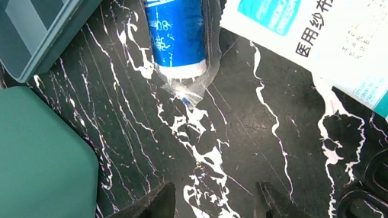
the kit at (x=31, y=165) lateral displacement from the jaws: 17.7 centimetres left
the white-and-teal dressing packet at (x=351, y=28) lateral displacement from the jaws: 6.2 centimetres right
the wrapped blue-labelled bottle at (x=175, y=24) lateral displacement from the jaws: 1.9 centimetres left
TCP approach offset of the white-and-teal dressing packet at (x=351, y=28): 4.1 centimetres
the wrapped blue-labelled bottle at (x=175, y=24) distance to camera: 15.4 centimetres
